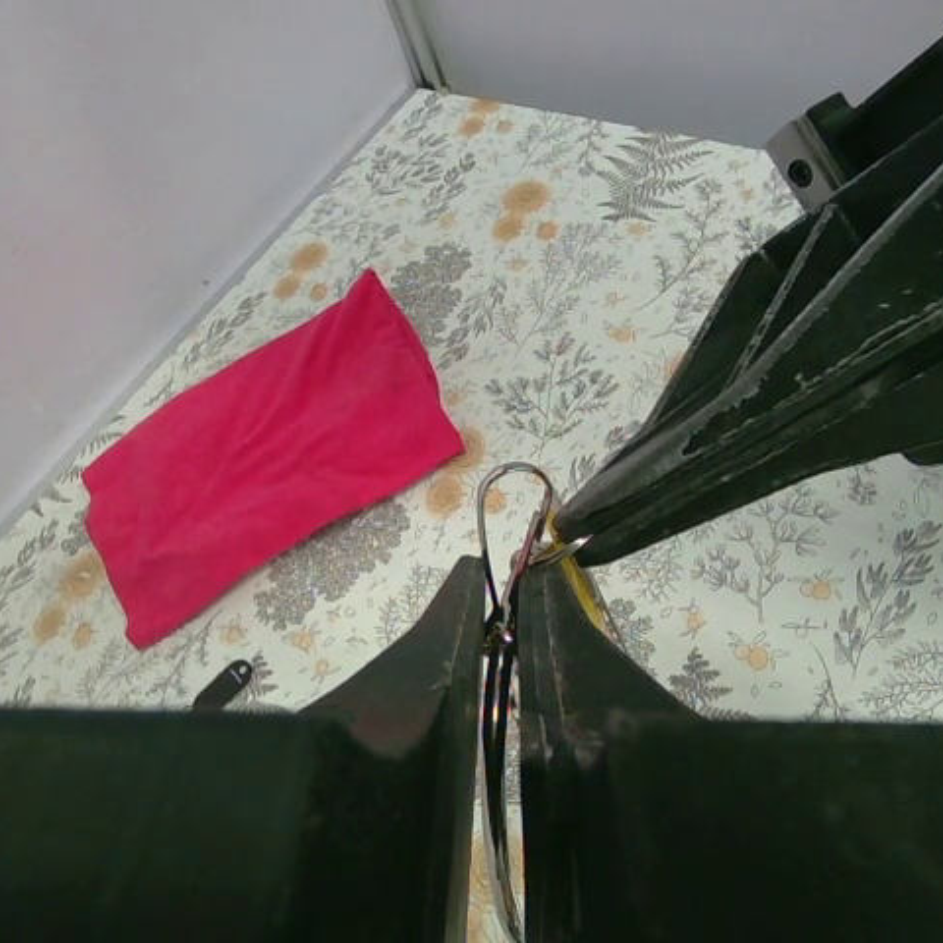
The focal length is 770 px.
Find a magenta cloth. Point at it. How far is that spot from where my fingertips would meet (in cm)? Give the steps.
Where the fingertips would meet: at (500, 578), depth ≈ 14.9 cm
Magenta cloth: at (321, 423), depth ≈ 60.7 cm
Ahead = object depth - fingertip depth = 60.7 - 14.9 = 45.8 cm
Right of the fingertips ≈ -15.4 cm
Down from the fingertips ≈ -6.5 cm
Total distance = √(ahead² + right² + down²) = √(45.8² + (-15.4)² + (-6.5)²) = 48.8 cm
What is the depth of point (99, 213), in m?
0.655
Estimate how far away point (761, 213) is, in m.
0.632
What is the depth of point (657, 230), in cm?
65.0
